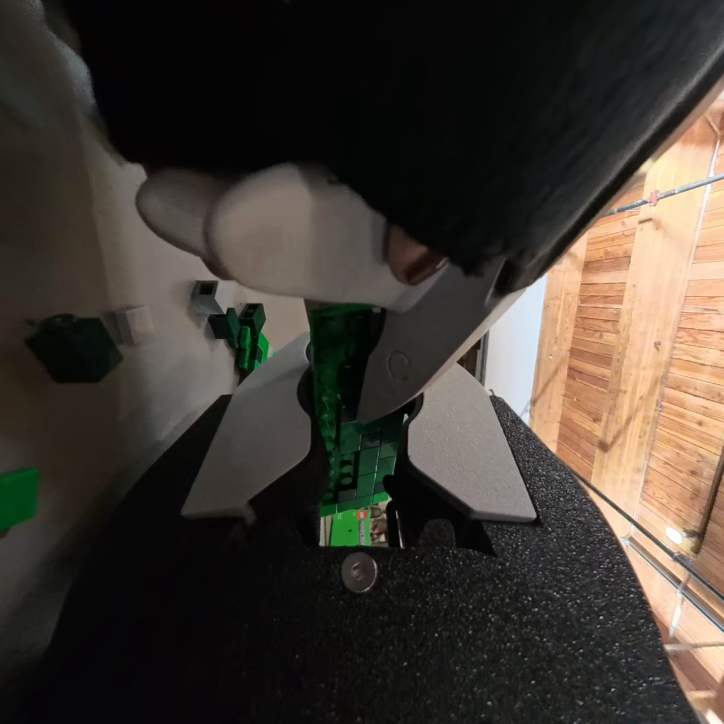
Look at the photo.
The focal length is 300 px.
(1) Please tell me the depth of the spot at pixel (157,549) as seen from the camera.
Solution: Approx. 5.5 centimetres
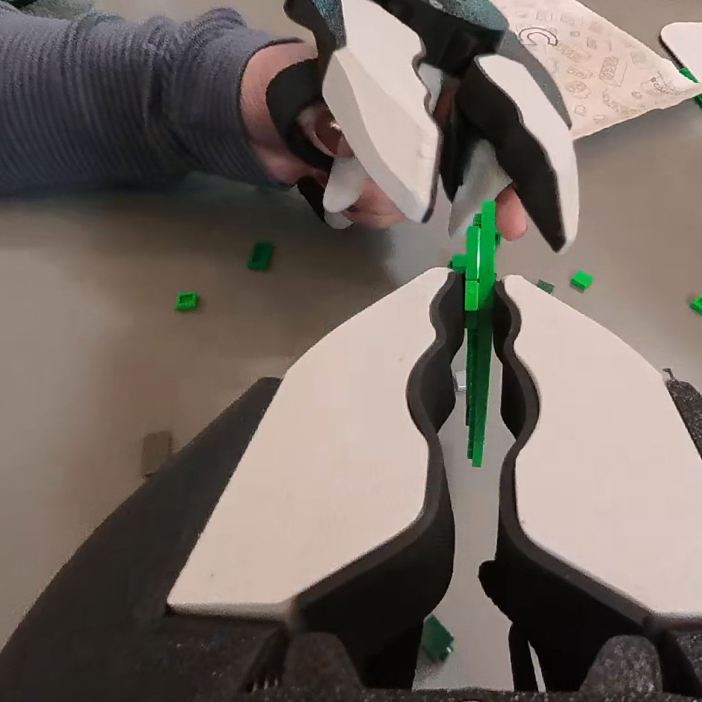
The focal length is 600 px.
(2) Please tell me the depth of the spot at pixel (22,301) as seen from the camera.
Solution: Approx. 28.3 centimetres
